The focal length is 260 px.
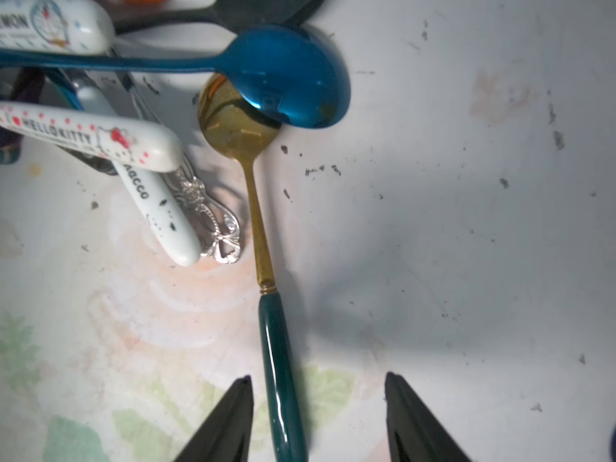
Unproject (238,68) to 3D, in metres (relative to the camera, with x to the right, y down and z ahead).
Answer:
(-0.029, -0.064, 0.110)

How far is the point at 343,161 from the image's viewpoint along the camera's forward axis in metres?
0.127

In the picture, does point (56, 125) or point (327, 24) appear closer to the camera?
point (56, 125)

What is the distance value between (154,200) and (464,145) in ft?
0.477

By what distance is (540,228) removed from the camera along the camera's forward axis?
0.127 m

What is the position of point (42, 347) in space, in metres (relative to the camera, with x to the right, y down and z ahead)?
(-0.132, 0.054, 0.128)

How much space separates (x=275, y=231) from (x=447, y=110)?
10.0 cm

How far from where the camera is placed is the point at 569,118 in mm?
127

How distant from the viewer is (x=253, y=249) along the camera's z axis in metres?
0.127

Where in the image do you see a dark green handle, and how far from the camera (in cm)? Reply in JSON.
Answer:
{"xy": [279, 360], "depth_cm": 12.0}

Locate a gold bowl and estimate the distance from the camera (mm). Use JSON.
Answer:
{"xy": [236, 123], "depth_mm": 115}

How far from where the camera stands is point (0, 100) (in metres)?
0.105

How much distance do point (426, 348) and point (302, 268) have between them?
7.2 centimetres

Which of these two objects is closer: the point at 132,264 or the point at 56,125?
the point at 56,125

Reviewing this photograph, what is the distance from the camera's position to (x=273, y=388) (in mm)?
121

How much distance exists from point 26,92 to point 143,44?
0.051m

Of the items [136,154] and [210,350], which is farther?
[210,350]

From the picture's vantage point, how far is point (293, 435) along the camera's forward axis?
122 millimetres

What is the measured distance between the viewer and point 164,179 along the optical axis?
124 mm
